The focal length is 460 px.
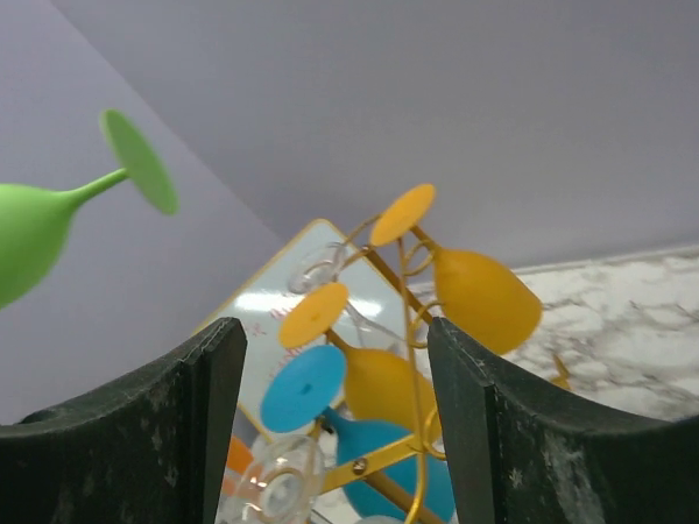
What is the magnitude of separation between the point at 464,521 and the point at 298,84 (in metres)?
0.704

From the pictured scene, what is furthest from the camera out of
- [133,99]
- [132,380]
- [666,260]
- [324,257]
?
[133,99]

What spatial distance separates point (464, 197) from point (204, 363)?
68.4 cm

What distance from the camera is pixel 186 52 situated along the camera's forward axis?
0.765m

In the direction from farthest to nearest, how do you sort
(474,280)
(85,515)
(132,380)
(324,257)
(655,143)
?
(655,143) > (324,257) > (474,280) > (132,380) > (85,515)

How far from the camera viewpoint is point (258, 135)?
2.770ft

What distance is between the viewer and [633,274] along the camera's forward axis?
0.642 metres

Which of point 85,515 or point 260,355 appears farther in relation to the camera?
point 260,355

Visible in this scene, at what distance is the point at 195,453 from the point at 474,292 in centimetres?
35.0

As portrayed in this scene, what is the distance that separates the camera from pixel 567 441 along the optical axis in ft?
0.167

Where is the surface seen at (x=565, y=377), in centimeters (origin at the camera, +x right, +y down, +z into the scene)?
(27.8, 14.9, 58.0)

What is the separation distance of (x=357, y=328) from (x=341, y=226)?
1.518 ft

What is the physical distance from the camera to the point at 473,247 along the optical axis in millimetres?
822

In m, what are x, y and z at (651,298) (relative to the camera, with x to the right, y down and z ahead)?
(0.399, 0.048, 0.593)

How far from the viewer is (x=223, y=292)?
96.8 centimetres

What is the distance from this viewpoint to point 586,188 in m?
0.633

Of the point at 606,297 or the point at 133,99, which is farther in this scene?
the point at 133,99

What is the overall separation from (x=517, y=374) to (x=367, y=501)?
0.297 meters

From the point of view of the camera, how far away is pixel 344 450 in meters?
0.344

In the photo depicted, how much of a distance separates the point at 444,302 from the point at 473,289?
30 millimetres

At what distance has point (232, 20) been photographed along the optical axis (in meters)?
0.674

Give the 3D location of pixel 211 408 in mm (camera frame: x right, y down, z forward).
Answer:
(-34, 36, 113)

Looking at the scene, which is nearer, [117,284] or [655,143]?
[655,143]
